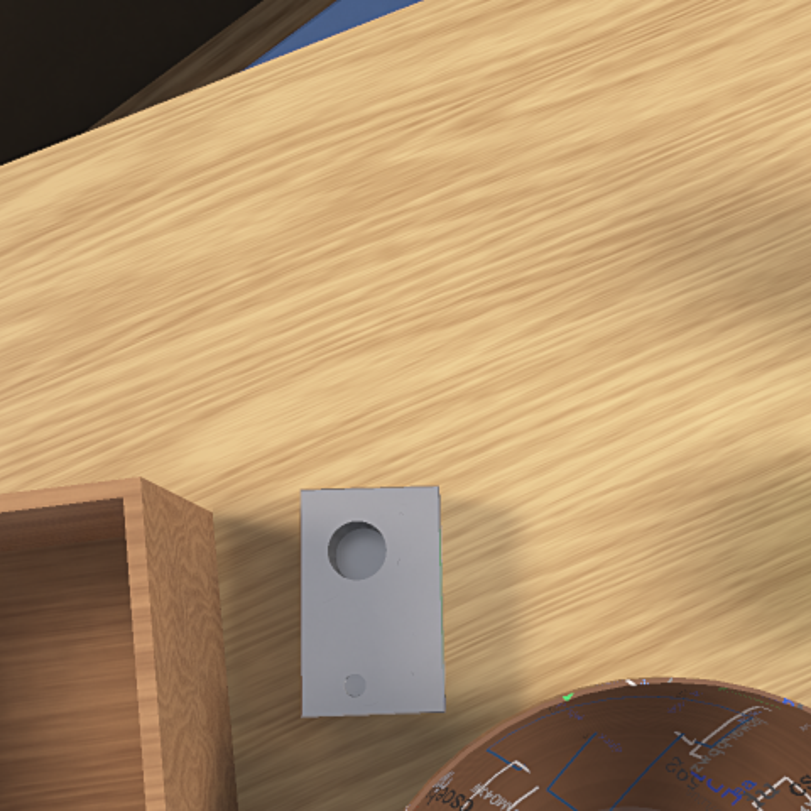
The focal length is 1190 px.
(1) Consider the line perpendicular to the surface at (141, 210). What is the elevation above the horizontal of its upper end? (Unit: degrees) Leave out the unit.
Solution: 90
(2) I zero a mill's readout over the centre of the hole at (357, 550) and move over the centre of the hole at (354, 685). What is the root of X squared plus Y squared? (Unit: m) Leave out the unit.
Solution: 0.037
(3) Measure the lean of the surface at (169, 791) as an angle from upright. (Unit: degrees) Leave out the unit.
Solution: 2
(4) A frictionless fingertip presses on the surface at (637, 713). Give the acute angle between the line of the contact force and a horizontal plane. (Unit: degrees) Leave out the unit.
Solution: 32
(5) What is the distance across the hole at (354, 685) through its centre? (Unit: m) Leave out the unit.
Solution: 0.006
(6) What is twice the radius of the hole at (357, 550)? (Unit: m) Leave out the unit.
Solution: 0.017
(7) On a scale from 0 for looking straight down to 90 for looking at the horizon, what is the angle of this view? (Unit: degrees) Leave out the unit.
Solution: 11
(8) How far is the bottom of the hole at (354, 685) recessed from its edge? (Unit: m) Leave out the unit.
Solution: 0.004
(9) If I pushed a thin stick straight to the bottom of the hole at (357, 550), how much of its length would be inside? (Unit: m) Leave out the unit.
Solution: 0.023
